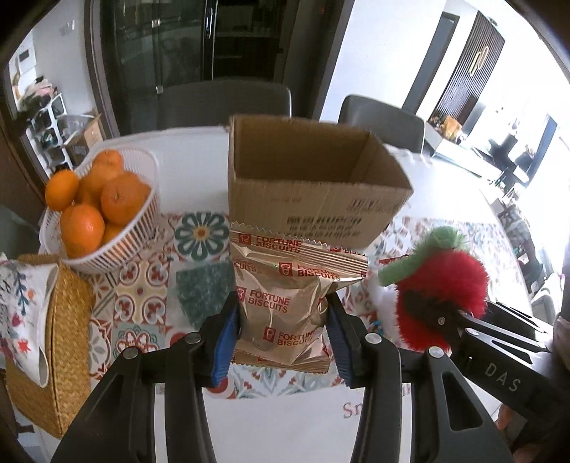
> nearer the camera? the open cardboard box near x=313, y=210 or the surface at x=405, y=264
The surface at x=405, y=264.
> distance camera the surface at x=378, y=163
31.6cm.
> The green fuzzy mitten near x=203, y=288 — depth?
26.3cm.
> Is it the surface at x=214, y=126 or the surface at x=440, y=135 that's closer to the camera?
The surface at x=214, y=126.
> I want to know how far the surface at x=249, y=135 is from the camera.
30.0cm.
> quick q: the surface at x=461, y=320 farther from cam than the surface at x=323, y=153?
No.
> Distance, the open cardboard box near x=313, y=210 to the green fuzzy mitten near x=203, y=288?
16.7cm.
